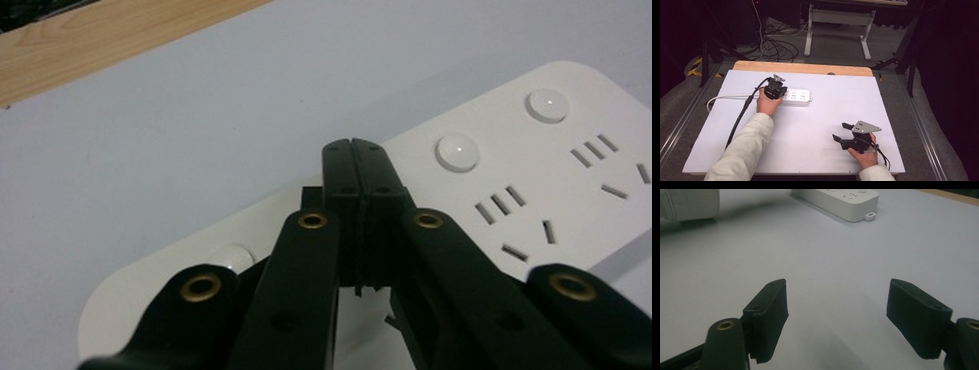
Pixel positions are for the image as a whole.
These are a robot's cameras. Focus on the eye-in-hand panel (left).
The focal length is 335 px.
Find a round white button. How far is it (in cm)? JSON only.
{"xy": [457, 150], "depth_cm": 11.6}
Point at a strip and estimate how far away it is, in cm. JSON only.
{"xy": [554, 176], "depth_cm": 11.2}
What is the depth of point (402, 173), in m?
0.114
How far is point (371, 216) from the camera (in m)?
0.082
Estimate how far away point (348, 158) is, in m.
0.100
